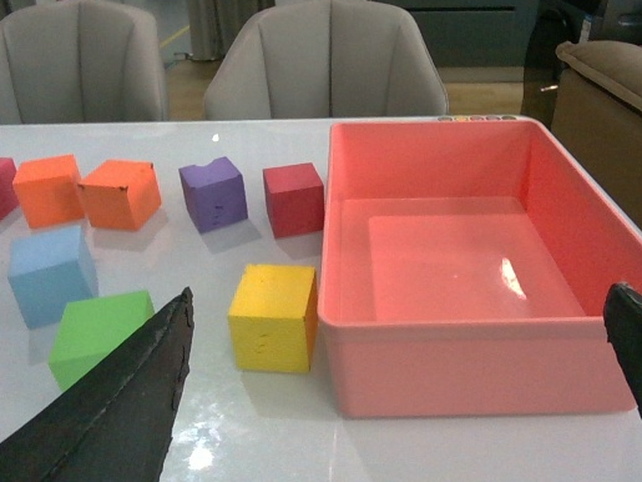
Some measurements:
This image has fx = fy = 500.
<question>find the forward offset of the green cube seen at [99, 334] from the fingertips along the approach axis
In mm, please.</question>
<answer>about 181 millimeters</answer>
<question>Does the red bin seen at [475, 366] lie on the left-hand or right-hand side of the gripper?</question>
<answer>right</answer>
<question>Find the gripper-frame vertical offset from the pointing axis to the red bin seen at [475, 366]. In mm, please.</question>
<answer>down: 196 millimeters</answer>
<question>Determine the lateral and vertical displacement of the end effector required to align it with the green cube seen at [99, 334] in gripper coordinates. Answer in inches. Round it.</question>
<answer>left: 7 inches and down: 8 inches</answer>
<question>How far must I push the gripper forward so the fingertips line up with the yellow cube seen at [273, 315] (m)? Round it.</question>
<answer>about 0.20 meters</answer>
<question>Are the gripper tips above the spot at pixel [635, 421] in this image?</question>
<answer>yes</answer>
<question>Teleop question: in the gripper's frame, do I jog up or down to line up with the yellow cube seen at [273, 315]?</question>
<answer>down</answer>
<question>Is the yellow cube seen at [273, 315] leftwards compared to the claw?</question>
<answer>yes</answer>
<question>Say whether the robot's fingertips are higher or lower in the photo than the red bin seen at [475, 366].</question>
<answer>higher</answer>
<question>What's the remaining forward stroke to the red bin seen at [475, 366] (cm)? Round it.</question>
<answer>about 15 centimeters</answer>
